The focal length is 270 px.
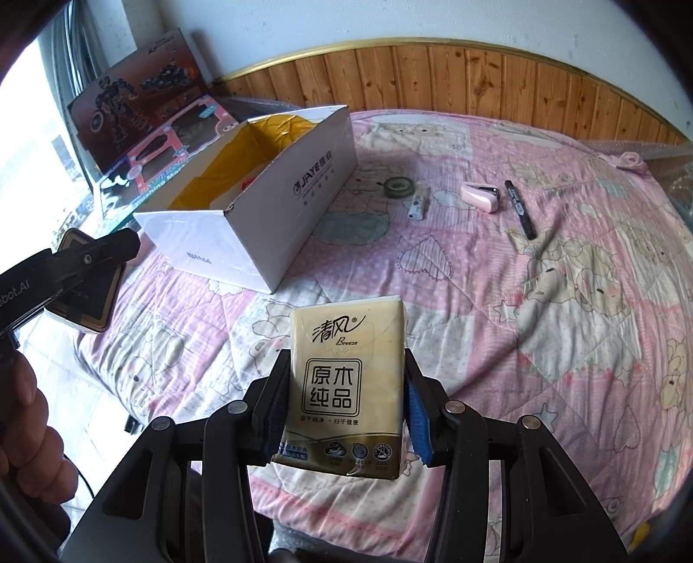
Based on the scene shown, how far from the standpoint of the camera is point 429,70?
471mm

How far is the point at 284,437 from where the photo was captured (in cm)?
9.0

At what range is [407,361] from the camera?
0.102 meters

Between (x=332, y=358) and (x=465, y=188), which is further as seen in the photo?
(x=465, y=188)

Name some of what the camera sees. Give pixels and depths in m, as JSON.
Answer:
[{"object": "pink stapler", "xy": [481, 196], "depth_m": 0.318}, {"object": "pink quilt", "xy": [542, 325], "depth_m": 0.213}, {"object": "yellow tissue pack", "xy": [344, 390], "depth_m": 0.093}, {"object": "black marker", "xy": [520, 210], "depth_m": 0.302}]

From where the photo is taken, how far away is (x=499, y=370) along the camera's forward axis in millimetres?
199

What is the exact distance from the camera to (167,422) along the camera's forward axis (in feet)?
0.203

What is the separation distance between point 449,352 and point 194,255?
0.317 meters

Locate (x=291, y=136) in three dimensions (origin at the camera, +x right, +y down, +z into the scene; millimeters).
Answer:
(-98, -289, 448)

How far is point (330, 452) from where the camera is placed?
8.4 centimetres

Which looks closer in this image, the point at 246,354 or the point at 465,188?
the point at 246,354

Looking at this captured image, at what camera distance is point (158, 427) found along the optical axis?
0.058m

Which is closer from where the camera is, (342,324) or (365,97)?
(342,324)

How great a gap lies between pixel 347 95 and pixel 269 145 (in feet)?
1.017

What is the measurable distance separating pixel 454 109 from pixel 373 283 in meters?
0.574

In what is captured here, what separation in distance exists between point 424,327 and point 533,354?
0.374 ft

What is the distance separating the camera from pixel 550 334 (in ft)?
0.672

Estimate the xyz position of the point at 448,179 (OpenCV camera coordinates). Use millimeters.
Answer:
(170, -173, 384)
